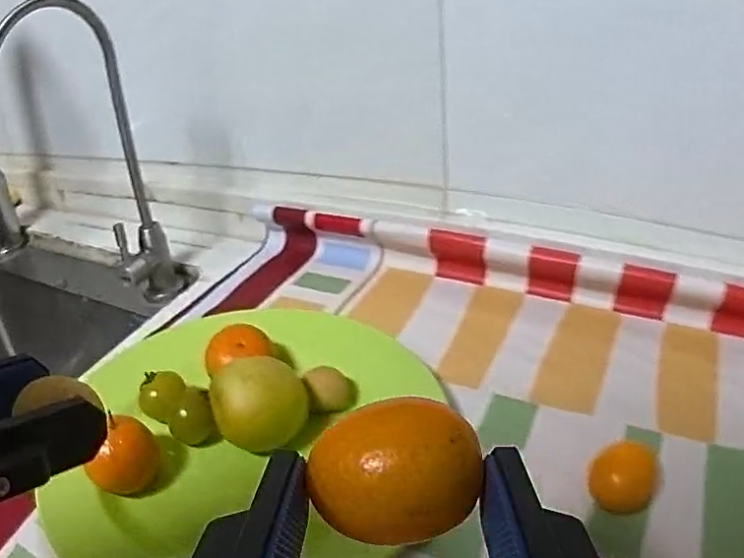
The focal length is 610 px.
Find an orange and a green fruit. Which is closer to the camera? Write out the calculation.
Orange: pixel (398, 469), depth ≈ 10.7 cm
Green fruit: pixel (256, 395), depth ≈ 28.6 cm
Depths: 10.7 < 28.6
Answer: orange
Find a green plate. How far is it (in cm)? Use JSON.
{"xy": [114, 541], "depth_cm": 24.7}
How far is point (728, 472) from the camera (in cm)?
27.6
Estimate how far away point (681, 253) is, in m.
0.383
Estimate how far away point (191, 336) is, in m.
0.375
